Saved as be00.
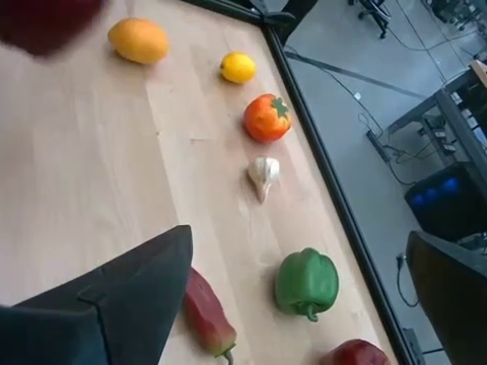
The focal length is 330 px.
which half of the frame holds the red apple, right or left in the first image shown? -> left
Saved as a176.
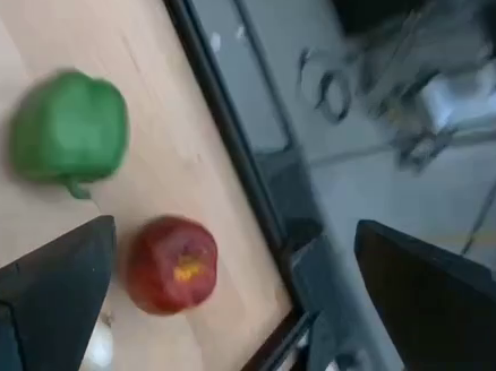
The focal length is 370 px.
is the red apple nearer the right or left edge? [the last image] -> left
